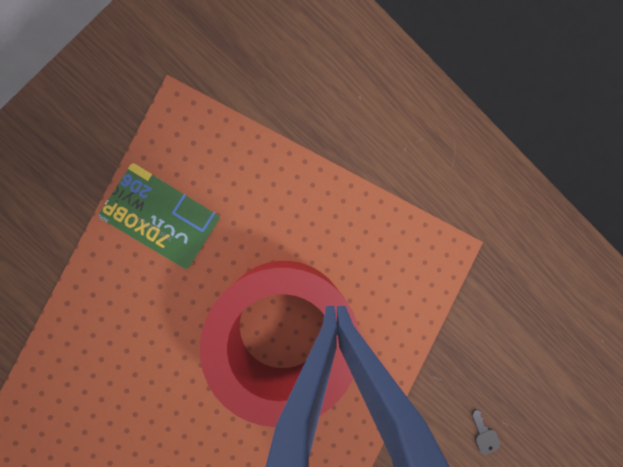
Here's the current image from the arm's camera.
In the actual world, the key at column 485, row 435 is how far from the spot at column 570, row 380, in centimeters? About 9.8 cm
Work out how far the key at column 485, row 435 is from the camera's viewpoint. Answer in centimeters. About 25.8 cm
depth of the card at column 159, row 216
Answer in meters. About 0.237 m
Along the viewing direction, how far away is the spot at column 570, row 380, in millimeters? About 266 mm
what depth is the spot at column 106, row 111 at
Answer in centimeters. About 23.6 cm
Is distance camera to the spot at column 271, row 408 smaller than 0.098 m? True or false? False
